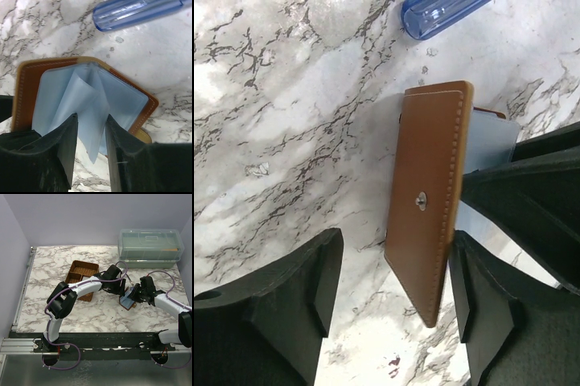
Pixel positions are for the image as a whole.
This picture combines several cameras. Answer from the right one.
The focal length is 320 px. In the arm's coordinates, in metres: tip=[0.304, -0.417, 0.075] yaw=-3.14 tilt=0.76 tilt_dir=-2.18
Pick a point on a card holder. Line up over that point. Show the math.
Card holder: at (426, 184)
Where the gripper would land: (355, 205)
Offset right in the picture ≈ 0.020 m
Offset up in the picture ≈ 0.022 m
Picture right, in the arm's axes = (cos(yaw), sin(yaw)) = (cos(-3.14), sin(-3.14)) = (-1.000, -0.002)
Picture up, in the arm's axes = (-sin(yaw), cos(yaw)) = (0.002, -1.000)
Move = offset right · picture right + offset up · picture up = 0.020 · (-1.000, -0.002) + 0.022 · (0.002, -1.000) = (-0.020, -0.022) m
Goal = tip + move = (0.304, -0.417) + (-0.020, -0.022) = (0.284, -0.439) m
Length of the move = √((-0.020)² + (-0.022)²) = 0.030 m
Lined up already (within 0.02 m)? 0.030 ≥ 0.02, so no
